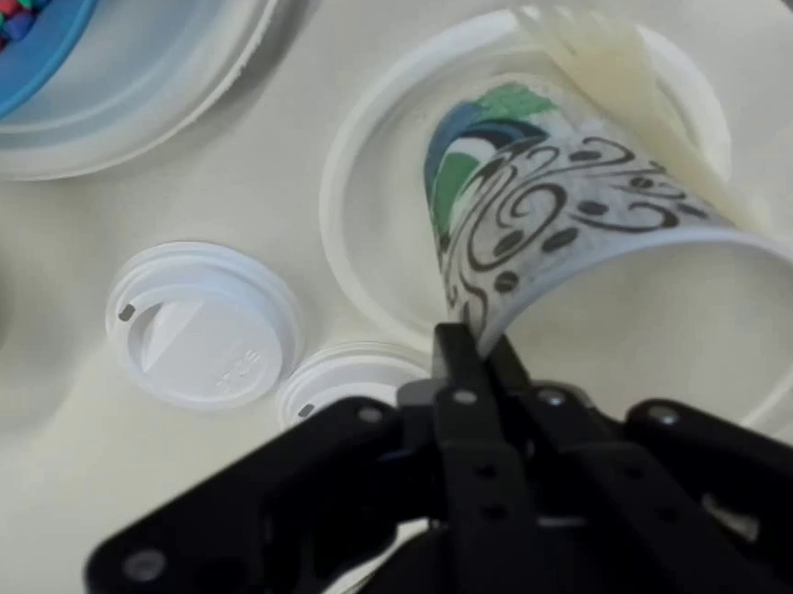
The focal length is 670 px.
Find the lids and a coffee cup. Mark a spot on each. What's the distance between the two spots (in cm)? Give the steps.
Lids: at (205, 330), depth ~ 29.7 cm
Coffee cup: at (559, 198), depth ~ 15.6 cm
Gap in the image plane ~ 11.6 cm
Depth gap = 29.7 - 15.6 = 14.1 cm
Distance = sqrt(gap in the image plane**2 + depth gap**2) = sqrt(11.6**2 + 14.1**2) = 18.3 cm
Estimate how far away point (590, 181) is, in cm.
15.7
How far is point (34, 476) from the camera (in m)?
0.392
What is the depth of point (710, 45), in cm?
23.1
